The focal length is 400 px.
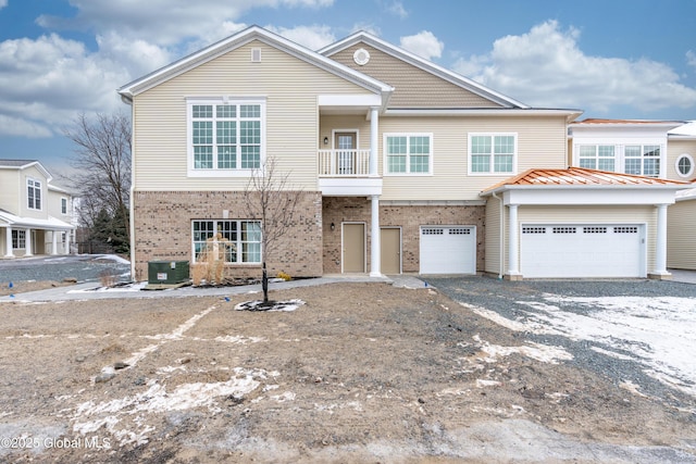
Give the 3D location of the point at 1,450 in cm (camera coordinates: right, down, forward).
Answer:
(-273, 172, 311)

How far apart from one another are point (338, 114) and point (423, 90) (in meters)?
4.46

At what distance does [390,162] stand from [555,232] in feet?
21.2

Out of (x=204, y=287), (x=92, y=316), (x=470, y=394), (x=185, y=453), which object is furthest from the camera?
(x=204, y=287)

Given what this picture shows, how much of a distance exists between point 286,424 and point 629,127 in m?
19.5

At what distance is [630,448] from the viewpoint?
3137mm

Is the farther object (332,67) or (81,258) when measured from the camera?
(81,258)

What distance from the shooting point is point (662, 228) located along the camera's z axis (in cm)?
1375

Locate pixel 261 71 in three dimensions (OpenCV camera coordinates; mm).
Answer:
(-2809, -5230, 12836)

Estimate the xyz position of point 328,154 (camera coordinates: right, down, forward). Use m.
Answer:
(-0.68, -2.75, 14.05)

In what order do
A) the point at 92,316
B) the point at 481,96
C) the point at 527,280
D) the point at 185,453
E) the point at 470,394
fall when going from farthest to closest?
the point at 481,96
the point at 527,280
the point at 92,316
the point at 470,394
the point at 185,453

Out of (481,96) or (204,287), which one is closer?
(204,287)

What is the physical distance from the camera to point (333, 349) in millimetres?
5477

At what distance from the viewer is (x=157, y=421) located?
3510 millimetres

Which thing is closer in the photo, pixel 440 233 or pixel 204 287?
pixel 204 287

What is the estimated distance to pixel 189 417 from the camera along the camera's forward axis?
357 centimetres

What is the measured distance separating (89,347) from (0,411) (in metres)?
1.93

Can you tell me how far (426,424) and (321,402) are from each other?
103 cm

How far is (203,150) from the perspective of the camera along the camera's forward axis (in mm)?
12891

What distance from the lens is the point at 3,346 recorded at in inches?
226

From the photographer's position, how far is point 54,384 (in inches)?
171

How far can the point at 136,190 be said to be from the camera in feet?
41.6

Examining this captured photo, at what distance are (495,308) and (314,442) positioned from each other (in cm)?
658
